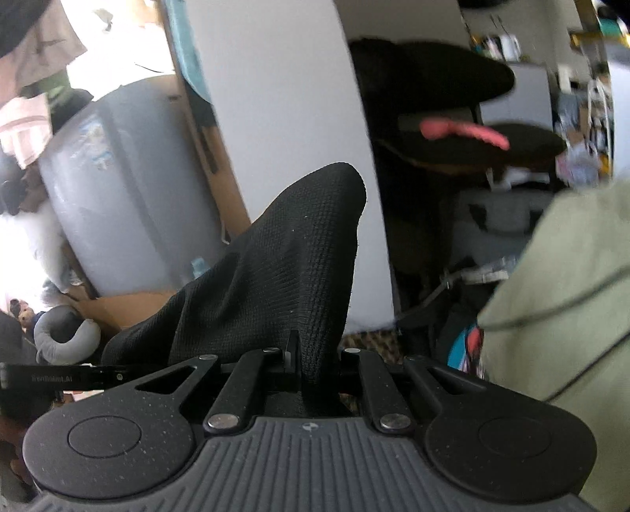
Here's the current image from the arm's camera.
Q1. Is the surface at 106,138 in excess of 95 cm from the lens? Answer yes or no.
A1. no

Q2. Is it the case that the surface at 397,352 lies farther from the camera than the surface at 435,34? Answer yes or no.
A2. no

Q3. What's the distance from my viewpoint to the surface at 191,179, in centimetres? Answer in a sentence.
A3. The depth at the surface at 191,179 is 84.2 cm.

Q4. The surface at 188,246 nearer to the lens than the surface at 504,431? Answer yes or no.
A4. no

Q5. camera to the surface at 391,392 distance pls
Measure in centimetres. Answer in a sentence.
A5. The distance from the camera to the surface at 391,392 comes out to 6.8 cm.

Q6. distance from the surface at 397,352 to the surface at 504,431, in centimetres? Reply in plain English.
A6. Straight-line distance, the surface at 397,352 to the surface at 504,431: 51.9 cm.

Q7. From the surface at 435,34, how far is the surface at 191,179, in centimetres? Answer in a sentence.
A7. The real-world distance between the surface at 435,34 and the surface at 191,179 is approximately 97.9 cm.

